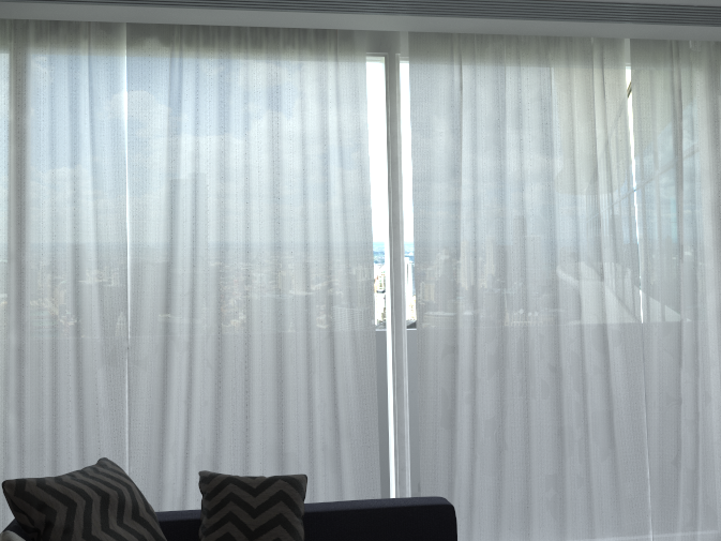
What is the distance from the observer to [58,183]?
13.7ft

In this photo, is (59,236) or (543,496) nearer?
(59,236)

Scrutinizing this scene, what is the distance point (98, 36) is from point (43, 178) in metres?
0.68

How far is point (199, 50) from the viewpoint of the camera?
14.1 ft

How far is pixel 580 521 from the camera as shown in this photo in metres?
4.46

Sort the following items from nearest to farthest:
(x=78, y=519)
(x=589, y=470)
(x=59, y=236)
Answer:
(x=78, y=519) → (x=59, y=236) → (x=589, y=470)

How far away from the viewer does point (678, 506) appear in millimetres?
4503

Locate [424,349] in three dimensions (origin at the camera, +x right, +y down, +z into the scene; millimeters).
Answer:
(296, 363, 4358)

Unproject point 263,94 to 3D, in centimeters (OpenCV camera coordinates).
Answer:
(-45, -82, 437)

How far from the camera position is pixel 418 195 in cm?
439

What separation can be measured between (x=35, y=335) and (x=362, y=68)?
6.26 feet

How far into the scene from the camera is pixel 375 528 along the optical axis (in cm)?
368

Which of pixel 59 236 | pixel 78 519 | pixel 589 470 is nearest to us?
pixel 78 519

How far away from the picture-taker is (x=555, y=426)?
14.5ft

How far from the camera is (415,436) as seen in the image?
4.56 m

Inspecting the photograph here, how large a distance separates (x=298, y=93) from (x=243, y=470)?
1728 mm

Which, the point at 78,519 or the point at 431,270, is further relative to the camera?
the point at 431,270

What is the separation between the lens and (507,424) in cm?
440

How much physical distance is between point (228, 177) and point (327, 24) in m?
0.82

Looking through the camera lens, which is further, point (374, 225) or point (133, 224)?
point (374, 225)

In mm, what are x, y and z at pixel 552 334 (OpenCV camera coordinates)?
(900, 301, 4435)

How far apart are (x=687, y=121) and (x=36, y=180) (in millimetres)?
3097

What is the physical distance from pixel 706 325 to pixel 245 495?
8.04 feet
